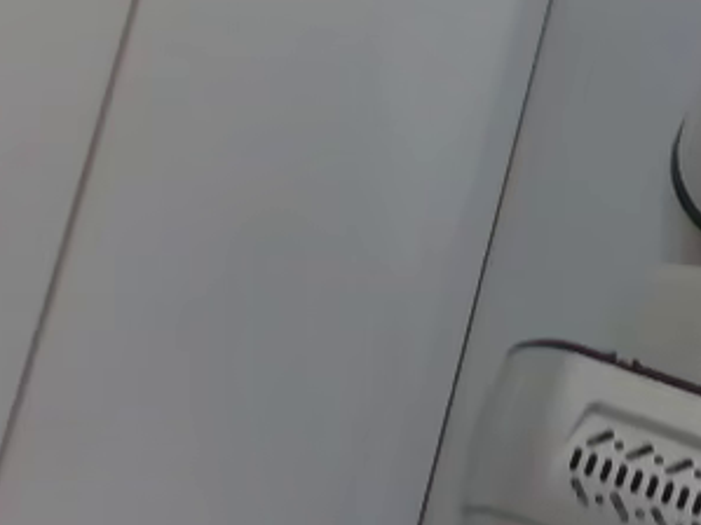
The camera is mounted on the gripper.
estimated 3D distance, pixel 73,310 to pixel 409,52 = 12.5 inches
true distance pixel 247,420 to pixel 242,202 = 4.8 inches
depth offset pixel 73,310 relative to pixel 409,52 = -8.8 inches
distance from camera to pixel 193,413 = 29.7 inches
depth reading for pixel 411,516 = 38.0 inches
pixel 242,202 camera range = 30.6 inches
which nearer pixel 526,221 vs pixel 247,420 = pixel 247,420
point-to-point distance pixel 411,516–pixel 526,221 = 8.8 inches
